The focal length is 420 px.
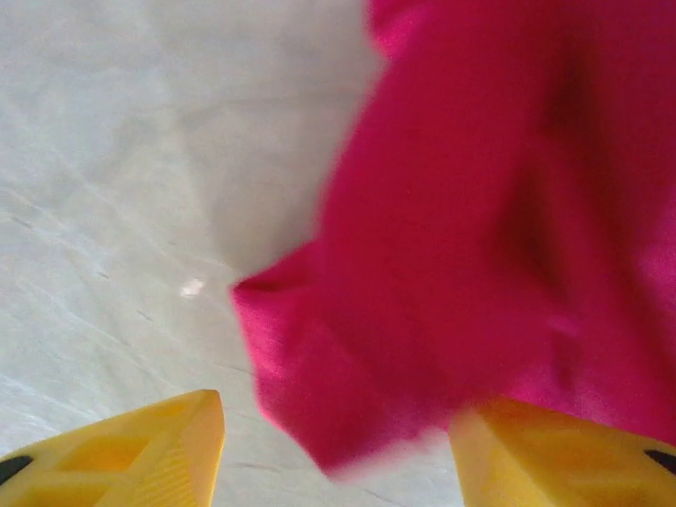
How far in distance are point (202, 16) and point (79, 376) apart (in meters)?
0.109

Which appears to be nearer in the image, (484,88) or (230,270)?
(484,88)

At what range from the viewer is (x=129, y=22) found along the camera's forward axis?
8.7cm

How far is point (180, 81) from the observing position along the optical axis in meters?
0.091

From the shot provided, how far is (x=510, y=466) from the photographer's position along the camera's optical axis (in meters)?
0.064

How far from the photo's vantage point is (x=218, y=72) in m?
0.090

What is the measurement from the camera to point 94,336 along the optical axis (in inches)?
4.75

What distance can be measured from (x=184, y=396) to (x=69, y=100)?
0.234 ft

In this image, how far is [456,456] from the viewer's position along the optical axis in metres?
0.089

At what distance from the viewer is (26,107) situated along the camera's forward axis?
94mm

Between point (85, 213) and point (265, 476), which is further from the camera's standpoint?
point (265, 476)

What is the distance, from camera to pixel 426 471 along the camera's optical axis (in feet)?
0.459

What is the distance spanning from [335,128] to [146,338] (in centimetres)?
8.1

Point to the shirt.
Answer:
[475,211]

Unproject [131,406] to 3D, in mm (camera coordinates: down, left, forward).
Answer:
(48, 64, 131)

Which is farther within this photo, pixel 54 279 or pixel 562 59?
pixel 54 279

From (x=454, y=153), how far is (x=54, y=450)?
0.283 feet

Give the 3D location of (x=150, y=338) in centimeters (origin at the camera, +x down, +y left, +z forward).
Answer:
(2.4, 5.3, 12.0)
